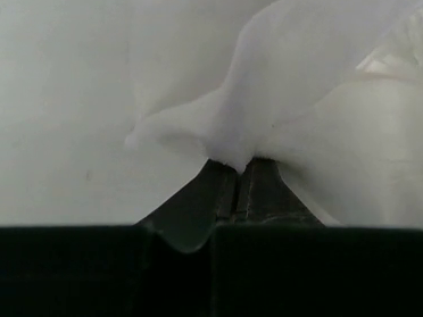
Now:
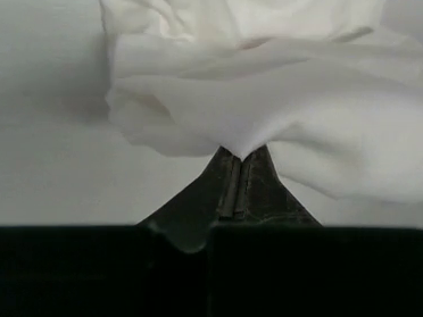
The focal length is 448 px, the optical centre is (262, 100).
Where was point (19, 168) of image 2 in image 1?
[19, 211]
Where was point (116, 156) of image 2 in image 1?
[124, 206]
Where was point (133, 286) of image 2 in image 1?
on the gripper
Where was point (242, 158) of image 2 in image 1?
on the gripper
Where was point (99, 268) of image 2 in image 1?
on the gripper
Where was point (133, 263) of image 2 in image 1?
on the gripper
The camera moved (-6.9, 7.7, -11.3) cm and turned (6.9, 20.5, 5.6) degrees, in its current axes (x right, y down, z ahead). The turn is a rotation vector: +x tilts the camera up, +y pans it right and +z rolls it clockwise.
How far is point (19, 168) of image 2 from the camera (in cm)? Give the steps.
Match in image 1: (19, 211)
Lens distortion: small
With the camera's turn undone = (19, 211) rotated by (-6.9, -20.5, -5.6) degrees = (-253, 364)
Parallax in x = -253 − 19 = -272 px
Pixels from centre = -253 − 262 = -515 px
Depth = (focal length × move right − pixels from centre × move ahead) ÷ parallax = (448 × (-6.9) − (-515) × (-11.3)) ÷ (-272) = (-3091.2 − 5819.5) ÷ (-272) = -8910.7 ÷ (-272) = 32.8 cm
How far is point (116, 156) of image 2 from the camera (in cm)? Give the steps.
Match in image 1: (124, 206)
Lens distortion: small
With the camera's turn undone = (124, 206) rotated by (-6.9, -20.5, -5.6) degrees = (-77, 320)
Parallax in x = -77 − 116 = -193 px
Pixels from centre = -77 − 262 = -339 px
Depth = (focal length × move right − pixels from centre × move ahead) ÷ parallax = (448 × (-6.9) − (-339) × (-11.3)) ÷ (-193) = (-3091.2 − 3830.7) ÷ (-193) = -6921.9 ÷ (-193) = 35.9 cm
